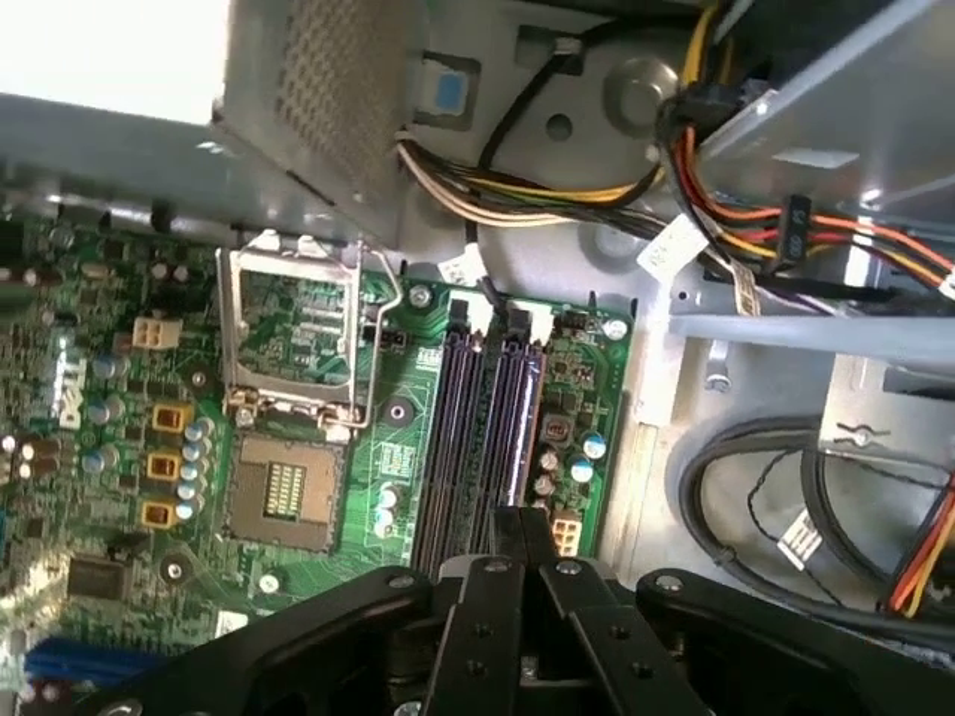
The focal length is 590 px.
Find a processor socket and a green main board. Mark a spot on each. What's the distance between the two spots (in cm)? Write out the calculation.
Processor socket: at (285, 485), depth ≈ 22.1 cm
Green main board: at (90, 300), depth ≈ 21.5 cm
Offset in the image plane ≈ 9.9 cm
Depth offset = 22.1 - 21.5 = 0.6 cm
Distance = √(offset in the image plane² + depth offset²) = √(9.9² + 0.6²) = 9.9 cm
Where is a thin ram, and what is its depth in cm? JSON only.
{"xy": [523, 434], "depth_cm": 19.7}
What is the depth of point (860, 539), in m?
0.234
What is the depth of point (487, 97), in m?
0.218
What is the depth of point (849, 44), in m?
0.105
